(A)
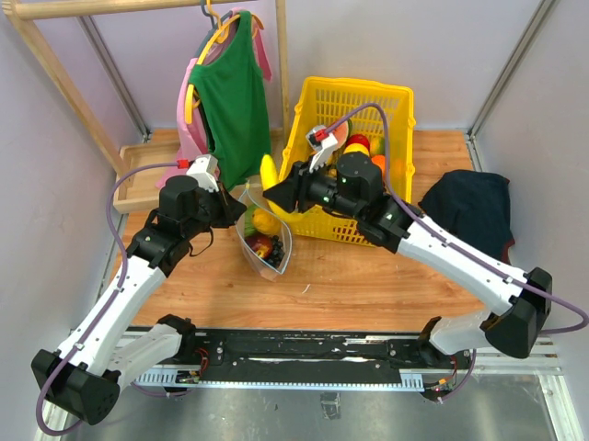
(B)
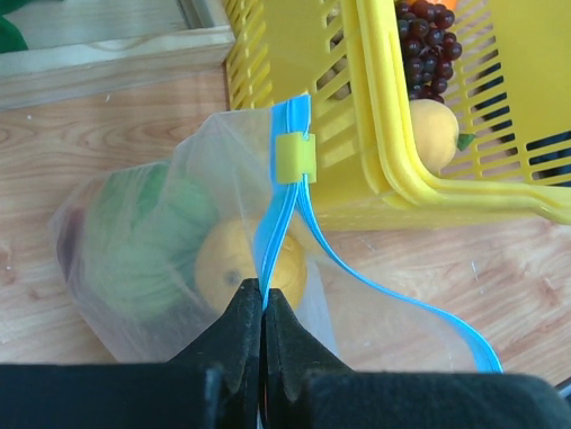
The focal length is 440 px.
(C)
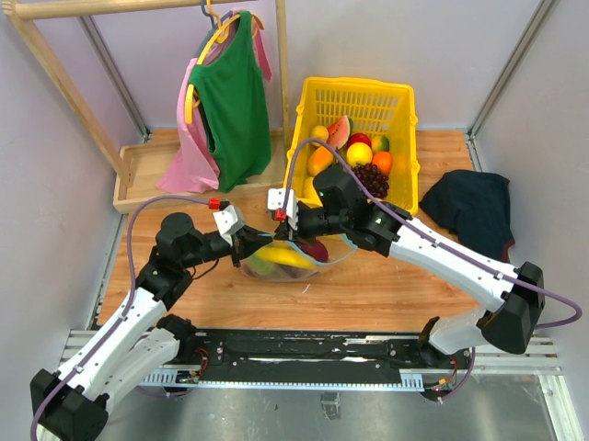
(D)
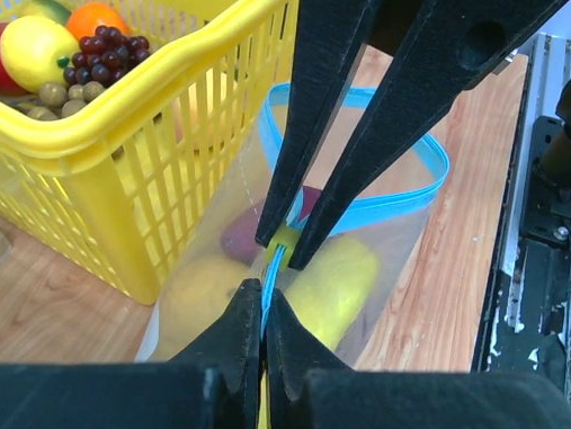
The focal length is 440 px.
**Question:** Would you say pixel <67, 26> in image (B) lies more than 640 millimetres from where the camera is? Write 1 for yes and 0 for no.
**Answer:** 0

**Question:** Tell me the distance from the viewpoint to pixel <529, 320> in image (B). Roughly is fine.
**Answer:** 575 millimetres

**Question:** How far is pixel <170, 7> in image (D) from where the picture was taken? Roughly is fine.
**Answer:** 483 millimetres

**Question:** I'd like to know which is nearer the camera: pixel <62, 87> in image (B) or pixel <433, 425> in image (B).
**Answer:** Pixel <433, 425> in image (B)

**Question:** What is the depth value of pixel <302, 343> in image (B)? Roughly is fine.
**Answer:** 92 millimetres

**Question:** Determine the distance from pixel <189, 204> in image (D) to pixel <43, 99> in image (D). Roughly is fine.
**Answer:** 241 millimetres

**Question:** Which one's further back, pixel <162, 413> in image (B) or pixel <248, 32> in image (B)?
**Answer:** Pixel <248, 32> in image (B)

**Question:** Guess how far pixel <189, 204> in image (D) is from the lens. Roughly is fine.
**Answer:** 337 millimetres

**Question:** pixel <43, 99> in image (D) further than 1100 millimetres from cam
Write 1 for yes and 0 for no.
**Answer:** 0

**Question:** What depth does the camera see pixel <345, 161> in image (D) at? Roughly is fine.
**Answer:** 115 millimetres

